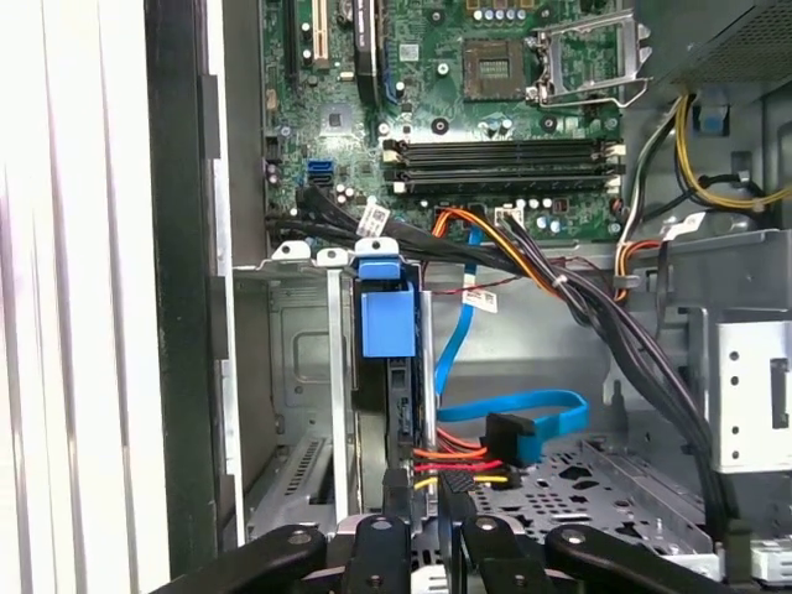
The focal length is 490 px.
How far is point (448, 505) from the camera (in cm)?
13.2
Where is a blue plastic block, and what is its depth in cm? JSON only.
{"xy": [389, 312], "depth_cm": 19.8}
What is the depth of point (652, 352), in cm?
25.4
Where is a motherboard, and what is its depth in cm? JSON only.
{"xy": [400, 105], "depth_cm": 33.7}
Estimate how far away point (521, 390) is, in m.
0.362
